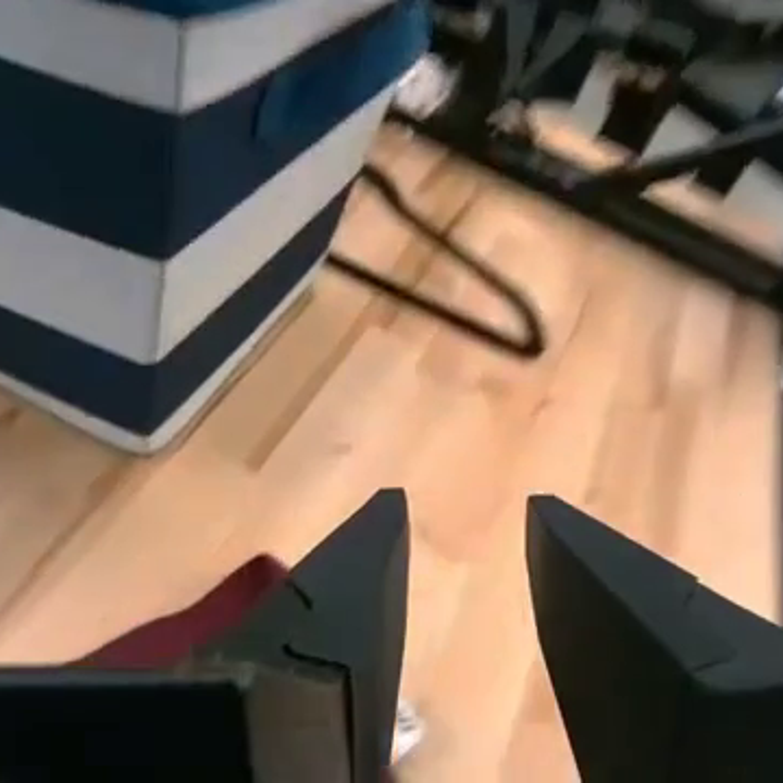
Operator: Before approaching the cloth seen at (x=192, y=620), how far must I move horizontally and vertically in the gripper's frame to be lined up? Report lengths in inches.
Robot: 4.3 in left, then 5.9 in down
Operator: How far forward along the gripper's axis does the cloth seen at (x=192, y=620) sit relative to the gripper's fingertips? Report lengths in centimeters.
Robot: 17.2 cm
